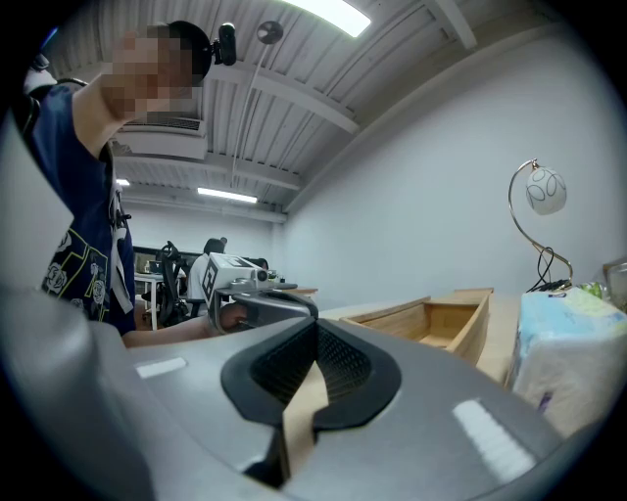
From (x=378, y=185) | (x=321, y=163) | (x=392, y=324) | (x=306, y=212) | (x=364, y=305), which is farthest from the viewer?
(x=306, y=212)

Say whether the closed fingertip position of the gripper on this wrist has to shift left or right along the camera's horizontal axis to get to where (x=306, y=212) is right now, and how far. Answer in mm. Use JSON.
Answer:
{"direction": "left", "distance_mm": 184}

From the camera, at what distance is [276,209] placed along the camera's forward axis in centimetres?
423.5

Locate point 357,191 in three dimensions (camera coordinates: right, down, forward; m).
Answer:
(0.522, -0.683, 1.751)

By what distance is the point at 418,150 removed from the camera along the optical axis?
105.6 centimetres

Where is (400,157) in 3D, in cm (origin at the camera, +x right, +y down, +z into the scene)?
(85.6, -89.6, 123.4)

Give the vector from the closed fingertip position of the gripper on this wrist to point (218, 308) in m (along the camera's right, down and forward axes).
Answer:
(-0.124, 0.033, 0.063)

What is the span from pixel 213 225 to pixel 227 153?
2.111 meters

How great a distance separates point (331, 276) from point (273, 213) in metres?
2.725

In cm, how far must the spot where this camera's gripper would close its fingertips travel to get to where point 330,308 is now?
206.0

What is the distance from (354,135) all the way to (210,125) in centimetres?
220.5

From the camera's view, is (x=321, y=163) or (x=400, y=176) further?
(x=321, y=163)

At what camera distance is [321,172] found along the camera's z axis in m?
2.407

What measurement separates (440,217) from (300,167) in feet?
8.973

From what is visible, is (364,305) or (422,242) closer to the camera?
(364,305)

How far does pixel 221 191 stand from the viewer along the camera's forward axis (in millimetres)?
2513

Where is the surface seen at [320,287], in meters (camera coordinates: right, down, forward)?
(0.083, 0.653, 2.240)

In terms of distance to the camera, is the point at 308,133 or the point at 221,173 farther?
the point at 221,173

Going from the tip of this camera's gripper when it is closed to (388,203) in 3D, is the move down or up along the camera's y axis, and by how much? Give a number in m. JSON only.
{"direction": "up", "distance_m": 0.480}

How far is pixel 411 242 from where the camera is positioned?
113.0 cm

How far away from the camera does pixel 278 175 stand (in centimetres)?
284.7

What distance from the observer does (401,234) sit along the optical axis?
4.013ft

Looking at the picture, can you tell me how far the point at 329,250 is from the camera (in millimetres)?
2146

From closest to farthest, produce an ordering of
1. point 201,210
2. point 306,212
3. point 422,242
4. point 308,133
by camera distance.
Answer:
point 422,242 < point 308,133 < point 306,212 < point 201,210

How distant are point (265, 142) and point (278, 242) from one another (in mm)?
2550

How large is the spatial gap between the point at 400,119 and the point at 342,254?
5.815ft

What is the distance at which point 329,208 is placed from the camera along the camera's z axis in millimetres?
2232
